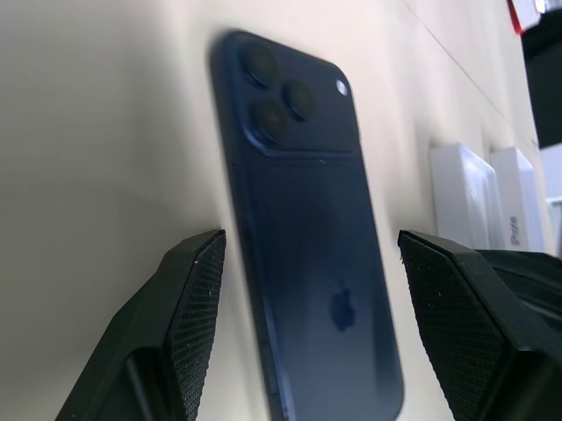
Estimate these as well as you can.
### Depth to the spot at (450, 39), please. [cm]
29.7

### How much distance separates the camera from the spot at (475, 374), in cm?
6.5

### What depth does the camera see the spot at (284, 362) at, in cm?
10.4

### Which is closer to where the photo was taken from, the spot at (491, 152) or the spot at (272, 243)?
spot at (272, 243)

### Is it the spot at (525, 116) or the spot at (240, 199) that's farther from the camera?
spot at (525, 116)

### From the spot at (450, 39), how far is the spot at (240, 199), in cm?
28.9

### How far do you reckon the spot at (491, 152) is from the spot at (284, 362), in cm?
35.7

